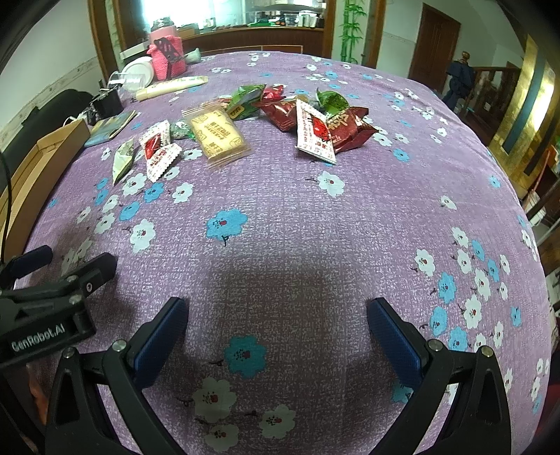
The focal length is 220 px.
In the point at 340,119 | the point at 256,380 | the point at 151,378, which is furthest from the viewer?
the point at 340,119

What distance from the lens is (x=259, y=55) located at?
371 millimetres

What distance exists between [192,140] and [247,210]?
11.5cm

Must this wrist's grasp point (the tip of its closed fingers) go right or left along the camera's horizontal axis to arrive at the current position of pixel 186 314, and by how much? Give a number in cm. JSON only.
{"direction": "left", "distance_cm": 5.0}

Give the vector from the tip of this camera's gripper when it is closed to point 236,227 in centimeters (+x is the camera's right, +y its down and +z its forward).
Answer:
(-2.8, -4.2, 0.8)

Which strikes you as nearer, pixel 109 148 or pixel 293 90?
pixel 109 148

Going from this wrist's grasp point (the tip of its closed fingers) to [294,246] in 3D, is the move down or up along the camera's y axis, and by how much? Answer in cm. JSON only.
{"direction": "up", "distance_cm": 3.0}

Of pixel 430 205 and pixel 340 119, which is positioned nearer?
pixel 430 205

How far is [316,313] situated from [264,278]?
0.035 metres

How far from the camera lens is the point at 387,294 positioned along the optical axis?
11.3 cm

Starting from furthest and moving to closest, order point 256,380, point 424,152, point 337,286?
point 424,152
point 337,286
point 256,380

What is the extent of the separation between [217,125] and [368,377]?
0.223 metres

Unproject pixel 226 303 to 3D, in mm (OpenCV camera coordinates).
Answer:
(-28, 36, 111)

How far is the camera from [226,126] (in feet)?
0.580

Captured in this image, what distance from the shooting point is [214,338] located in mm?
100

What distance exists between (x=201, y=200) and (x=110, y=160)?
0.160 m

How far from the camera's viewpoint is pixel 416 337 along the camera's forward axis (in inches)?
2.64

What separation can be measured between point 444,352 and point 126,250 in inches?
7.39

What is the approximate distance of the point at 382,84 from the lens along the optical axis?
11.86 inches

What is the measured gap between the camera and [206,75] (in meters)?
0.336

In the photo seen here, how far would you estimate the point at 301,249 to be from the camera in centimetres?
12.9

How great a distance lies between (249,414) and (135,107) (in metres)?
0.453

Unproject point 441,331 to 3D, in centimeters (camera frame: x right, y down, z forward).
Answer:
(10.2, 5.9, 9.6)

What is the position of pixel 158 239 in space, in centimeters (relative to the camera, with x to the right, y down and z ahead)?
(-8.1, 0.2, 13.1)

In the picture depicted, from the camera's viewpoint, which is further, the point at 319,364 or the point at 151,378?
the point at 319,364

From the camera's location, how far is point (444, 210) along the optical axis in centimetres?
14.8

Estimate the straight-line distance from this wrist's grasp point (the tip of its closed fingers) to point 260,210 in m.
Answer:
0.057
